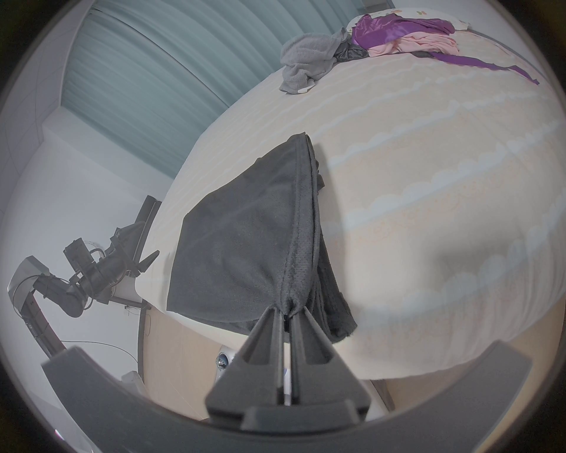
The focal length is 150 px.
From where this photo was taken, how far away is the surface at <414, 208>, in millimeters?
92
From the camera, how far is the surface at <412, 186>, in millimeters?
98
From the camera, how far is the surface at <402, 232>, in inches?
3.6
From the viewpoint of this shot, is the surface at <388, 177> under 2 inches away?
no
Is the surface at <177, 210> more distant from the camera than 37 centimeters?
yes
